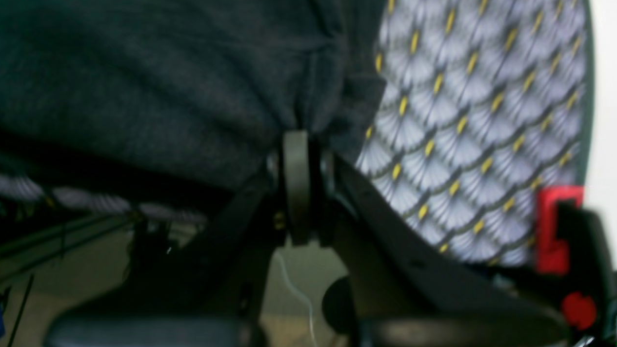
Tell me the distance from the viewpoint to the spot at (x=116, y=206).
13.1 cm
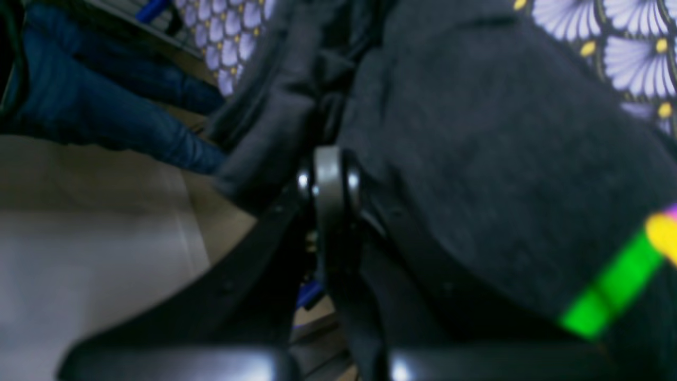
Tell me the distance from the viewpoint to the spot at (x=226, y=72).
26.5 cm
